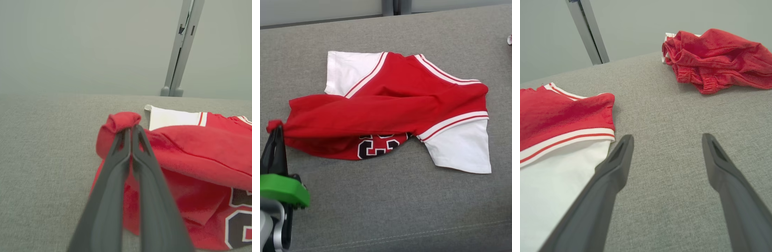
Tell me how far into the scene pixel (548, 173) sits, measured from the camera. Answer in m. Leave out the unit. -> 0.190
How far off is pixel (532, 41) from the jersey at (522, 133) in m? Leave out the unit. -> 0.642
Taking pixel (639, 95) as the closer one, how much farther is pixel (532, 41) in m? Leave out the unit. -> 0.399
How far is the jersey at (522, 133) from where the picture was taken in m? Leave out the unit. -> 0.198
What's the straight distance from pixel (671, 239) over to pixel (703, 70) in m? Leave out the unit. -> 0.204
What's the camera's distance to pixel (735, 99) in m? Leave out the unit. -> 0.229
